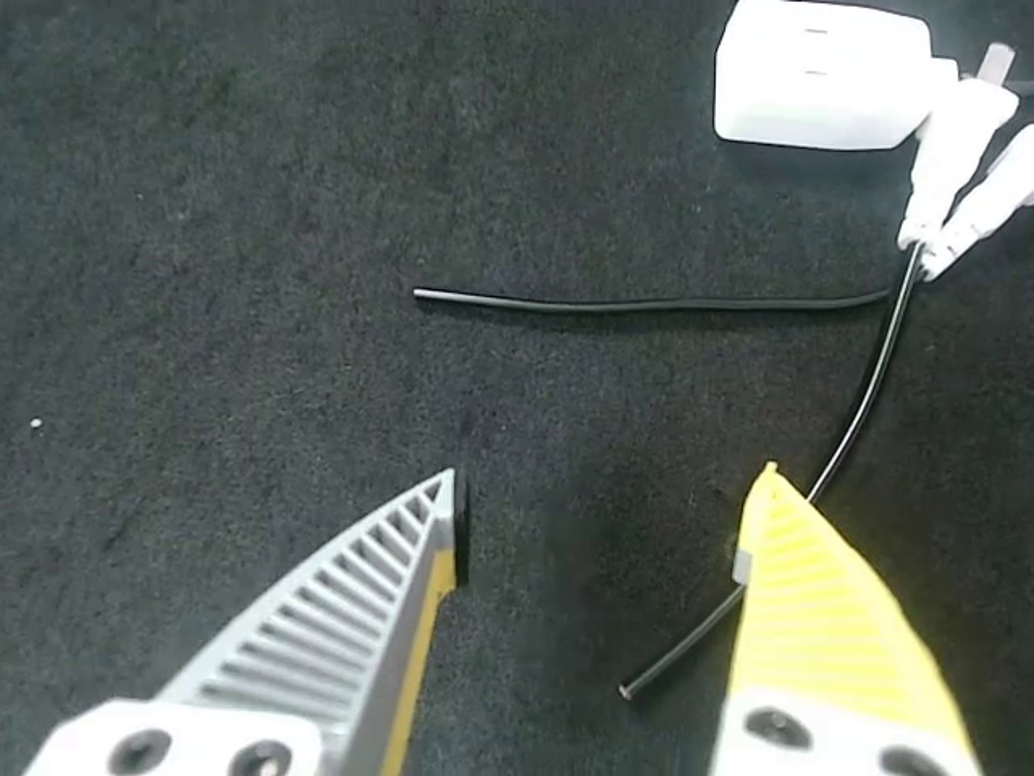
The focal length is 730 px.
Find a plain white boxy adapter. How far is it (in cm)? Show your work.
Pixel: (810, 73)
Edges: (715, 66), (950, 87)
Size in the image = √((950 − 715)² + (87 − 66)²) = 236 px
Real size ≈ 5.6 cm
Depth = focal length × real size ÷ size in the image = 730 × 5.6 ÷ 236 = 17.3 cm
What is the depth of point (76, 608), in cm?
16.8
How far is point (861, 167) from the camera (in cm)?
19.1
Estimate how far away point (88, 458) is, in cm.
17.6
